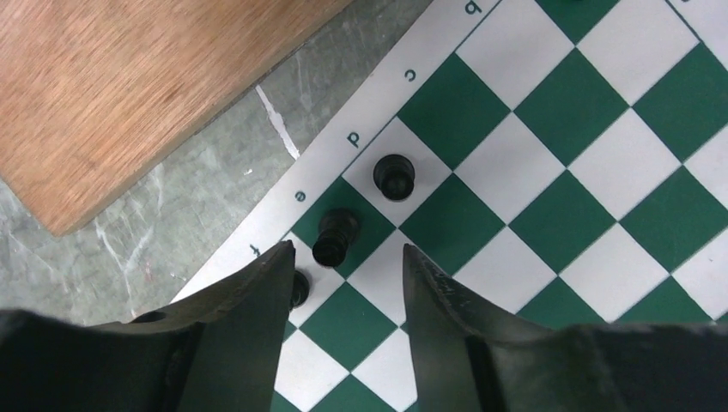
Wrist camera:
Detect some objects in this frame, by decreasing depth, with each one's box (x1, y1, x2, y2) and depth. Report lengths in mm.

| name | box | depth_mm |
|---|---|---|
| green and white chessboard | [177, 0, 728, 411] | 169 |
| wooden board | [0, 0, 350, 235] | 158 |
| black chess piece | [312, 209, 360, 268] | 153 |
| black chess piece | [373, 154, 416, 202] | 136 |

